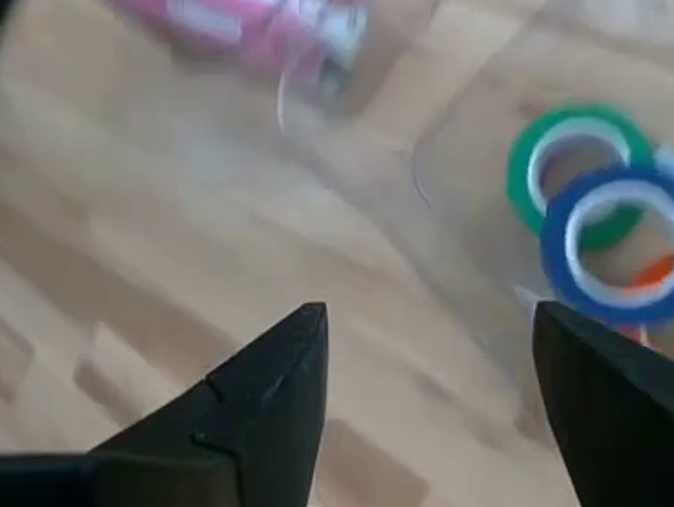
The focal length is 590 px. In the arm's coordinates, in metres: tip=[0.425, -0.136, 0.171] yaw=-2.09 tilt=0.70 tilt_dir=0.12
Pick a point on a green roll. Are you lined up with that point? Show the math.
Green roll: pixel (575, 123)
Spot straight below the gripper: (581, 329)
Error right in the picture ≈ 0.007 m
Error up in the picture ≈ 0.085 m
Picture right, in the arm's axes = (cos(yaw), sin(yaw)) = (cos(-2.09), sin(-2.09)) = (-0.496, -0.868)
Picture up, in the arm's axes = (-sin(yaw), cos(yaw)) = (0.868, -0.496)
Move = error right × picture right + error up × picture up = 0.007 × (-0.496, -0.868) + 0.085 × (0.868, -0.496) = (0.070, -0.048) m
New position = tip + move = (0.425, -0.136) + (0.070, -0.048) = (0.495, -0.184) m
Distance to move = √(0.070² + (-0.048)²) = 0.085 m
Lined up (within 0.02 m)? 0.085 ≥ 0.02, so no
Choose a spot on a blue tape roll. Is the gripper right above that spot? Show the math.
Blue tape roll: pixel (638, 184)
Spot straight below the gripper: (581, 329)
Error right in the picture ≈ 0.031 m
Error up in the picture ≈ 0.051 m
Picture right, in the arm's axes = (cos(yaw), sin(yaw)) = (cos(-2.09), sin(-2.09)) = (-0.496, -0.868)
Picture up, in the arm's axes = (-sin(yaw), cos(yaw)) = (0.868, -0.496)
Move = error right × picture right + error up × picture up = 0.031 × (-0.496, -0.868) + 0.051 × (0.868, -0.496) = (0.029, -0.052) m
New position = tip + move = (0.425, -0.136) + (0.029, -0.052) = (0.454, -0.188) m
Distance to move = √(0.029² + (-0.052)²) = 0.060 m
Lined up (within 0.02 m)? 0.060 ≥ 0.02, so no
